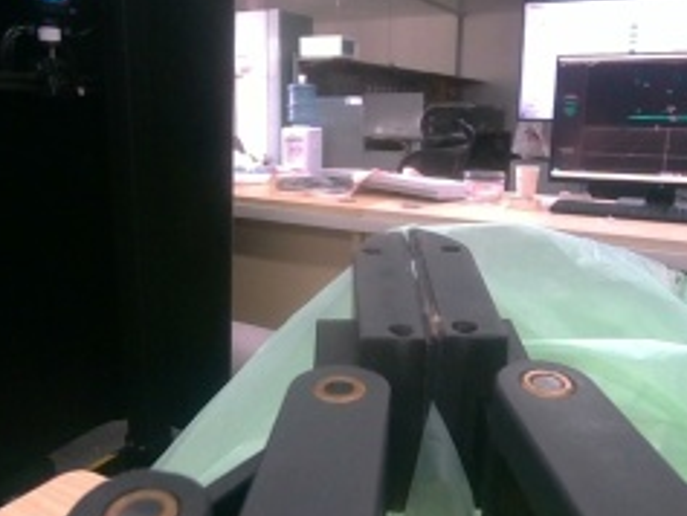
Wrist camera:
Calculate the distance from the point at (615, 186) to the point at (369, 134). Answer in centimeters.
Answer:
330
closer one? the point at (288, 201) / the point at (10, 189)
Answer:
point at (10, 189)
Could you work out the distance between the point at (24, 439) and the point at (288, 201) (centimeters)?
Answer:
89
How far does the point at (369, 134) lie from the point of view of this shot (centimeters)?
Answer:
493
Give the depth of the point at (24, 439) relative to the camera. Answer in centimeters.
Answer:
150
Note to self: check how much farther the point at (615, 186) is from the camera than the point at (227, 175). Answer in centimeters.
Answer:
30
